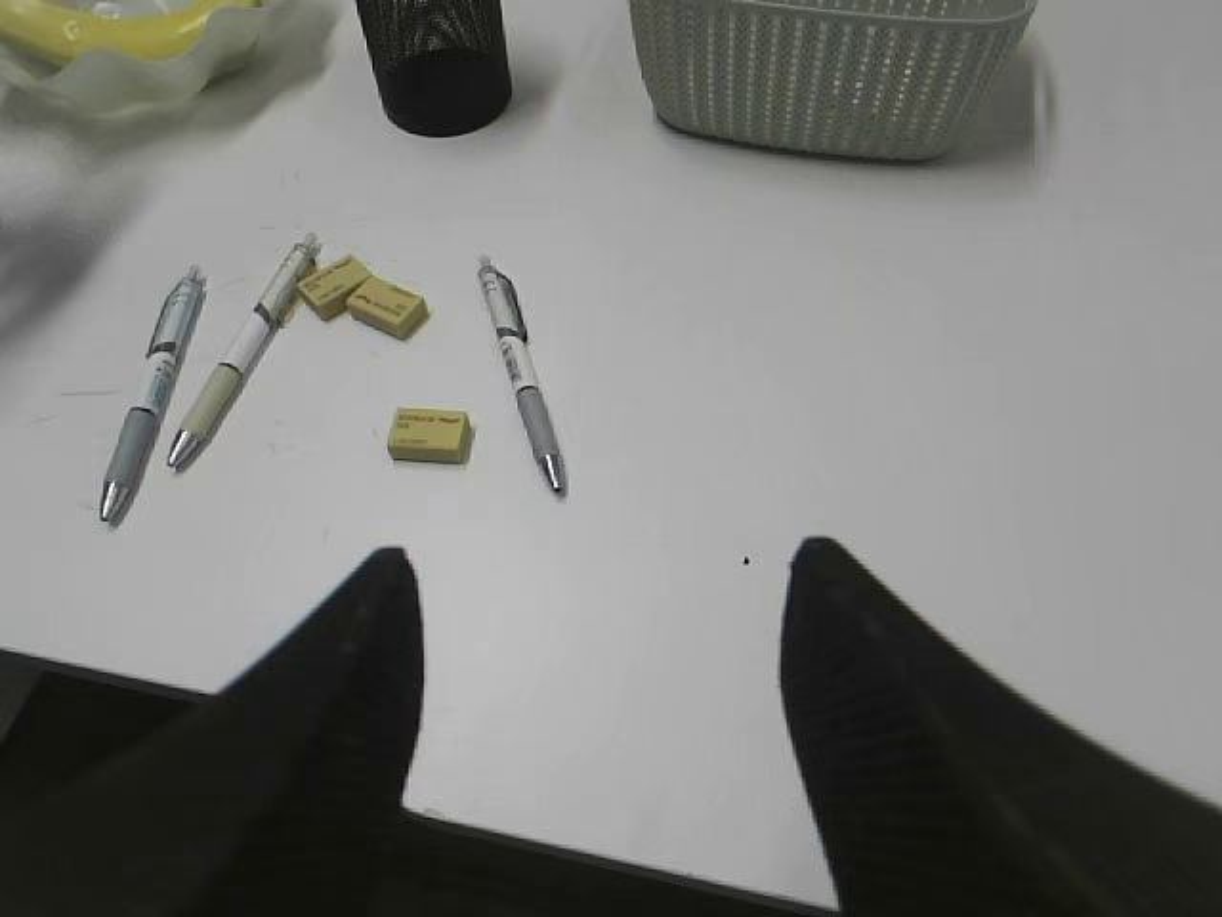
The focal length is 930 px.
1. If someone blew on the blue-grey click pen located at (180, 310) from the side facing away from the middle of the photo, which way would it drift in the image, right or left?
right
2. Reading the objects left to right like words in a sentence, does the banana located at (58, 33) come before or after the eraser located at (426, 434)?
before
3. Going left to right through the image, is the eraser located at (426, 434) the first of the eraser located at (426, 434) and the banana located at (58, 33) you would count?
no
4. Suppose a camera move to centre the blue-grey click pen located at (180, 310) is too large. Which side of centre will the blue-grey click pen located at (180, 310) end up on, right or left?
right
